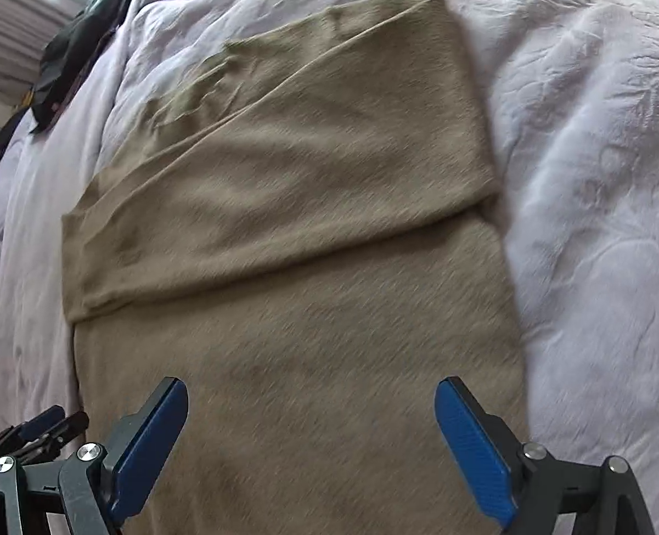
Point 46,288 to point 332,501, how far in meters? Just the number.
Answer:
0.488
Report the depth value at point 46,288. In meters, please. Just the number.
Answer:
0.372
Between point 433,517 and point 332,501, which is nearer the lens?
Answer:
point 433,517
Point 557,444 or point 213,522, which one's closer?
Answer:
point 557,444
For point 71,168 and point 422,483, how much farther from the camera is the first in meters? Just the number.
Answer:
0.273
